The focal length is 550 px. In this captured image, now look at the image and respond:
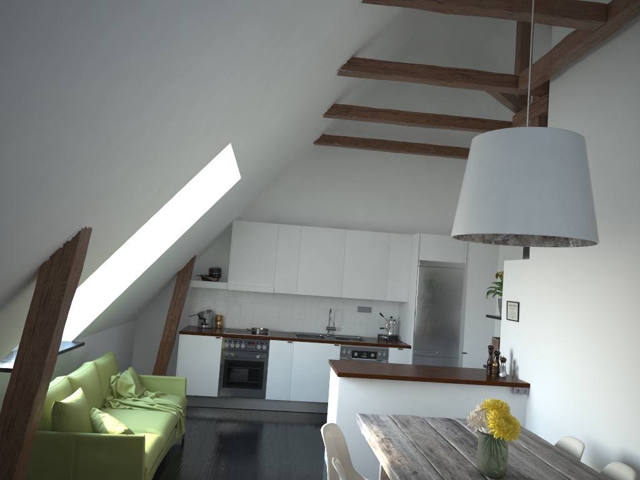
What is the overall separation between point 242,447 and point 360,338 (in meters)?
2.70

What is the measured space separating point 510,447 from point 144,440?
2.26 meters

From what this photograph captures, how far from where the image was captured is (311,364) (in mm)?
6943

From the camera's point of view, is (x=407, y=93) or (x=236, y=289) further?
(x=407, y=93)

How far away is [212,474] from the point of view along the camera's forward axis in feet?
15.2

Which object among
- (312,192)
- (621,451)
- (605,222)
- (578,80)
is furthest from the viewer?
(312,192)

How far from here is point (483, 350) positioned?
715 centimetres

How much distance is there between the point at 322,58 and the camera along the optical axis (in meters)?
4.02

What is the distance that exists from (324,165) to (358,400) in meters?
4.00

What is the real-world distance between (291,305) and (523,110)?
13.0 ft

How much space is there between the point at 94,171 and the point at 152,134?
0.34 m

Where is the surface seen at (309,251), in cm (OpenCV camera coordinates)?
(-14, 15, 731)

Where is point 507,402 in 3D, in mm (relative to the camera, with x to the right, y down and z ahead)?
(1631, 1408, 4813)

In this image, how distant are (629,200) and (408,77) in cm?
209

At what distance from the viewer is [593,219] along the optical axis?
2.56m

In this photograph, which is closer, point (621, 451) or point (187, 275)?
point (621, 451)

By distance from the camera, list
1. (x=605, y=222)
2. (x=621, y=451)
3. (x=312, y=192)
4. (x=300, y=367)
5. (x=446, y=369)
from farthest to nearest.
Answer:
1. (x=312, y=192)
2. (x=300, y=367)
3. (x=446, y=369)
4. (x=605, y=222)
5. (x=621, y=451)

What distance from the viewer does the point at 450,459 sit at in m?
2.95

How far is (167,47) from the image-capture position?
200cm

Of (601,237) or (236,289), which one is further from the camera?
(236,289)

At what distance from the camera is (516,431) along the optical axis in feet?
8.69

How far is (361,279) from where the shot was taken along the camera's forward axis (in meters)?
7.35

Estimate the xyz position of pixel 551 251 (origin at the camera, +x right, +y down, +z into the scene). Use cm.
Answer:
(192, 10, 461)
